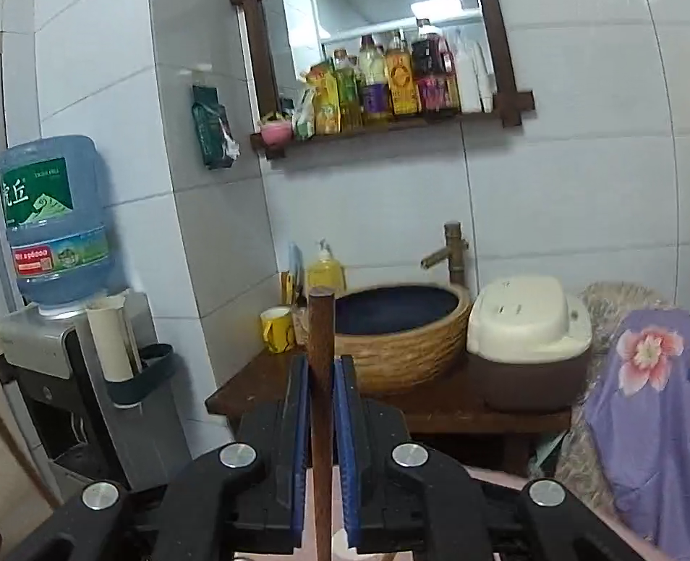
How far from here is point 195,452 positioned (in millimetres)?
1160

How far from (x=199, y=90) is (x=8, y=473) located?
3.775ft

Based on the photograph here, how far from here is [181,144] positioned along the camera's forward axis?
3.135 ft

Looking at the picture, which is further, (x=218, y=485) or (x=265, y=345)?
(x=265, y=345)

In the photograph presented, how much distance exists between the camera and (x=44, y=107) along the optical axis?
100.3 centimetres

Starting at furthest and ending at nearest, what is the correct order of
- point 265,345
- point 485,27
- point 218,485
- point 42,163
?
point 265,345 > point 485,27 > point 42,163 > point 218,485

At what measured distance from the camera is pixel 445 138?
3.607 ft

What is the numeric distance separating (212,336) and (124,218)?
1.203 ft

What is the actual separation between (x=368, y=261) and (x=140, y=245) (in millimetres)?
622

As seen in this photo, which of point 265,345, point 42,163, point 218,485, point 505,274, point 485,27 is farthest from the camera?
point 265,345

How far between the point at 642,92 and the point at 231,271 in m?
1.19

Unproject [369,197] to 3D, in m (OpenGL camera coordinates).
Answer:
(0.068, 0.226, -1.211)

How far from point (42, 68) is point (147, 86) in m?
0.48

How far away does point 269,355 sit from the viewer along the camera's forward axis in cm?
120.6

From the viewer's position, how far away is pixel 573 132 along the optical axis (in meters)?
0.99

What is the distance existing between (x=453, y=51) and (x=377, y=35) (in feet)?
0.71

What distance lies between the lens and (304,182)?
1257mm

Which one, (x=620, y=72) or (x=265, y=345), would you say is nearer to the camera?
(x=620, y=72)

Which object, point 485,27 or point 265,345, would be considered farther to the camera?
point 265,345

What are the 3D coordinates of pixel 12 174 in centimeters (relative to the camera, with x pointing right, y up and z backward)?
(-72.8, 22.5, -75.8)

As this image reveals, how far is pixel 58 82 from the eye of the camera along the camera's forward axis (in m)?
0.96

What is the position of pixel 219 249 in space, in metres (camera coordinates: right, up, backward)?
(-0.316, 0.077, -1.091)

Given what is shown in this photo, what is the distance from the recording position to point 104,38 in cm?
87.3
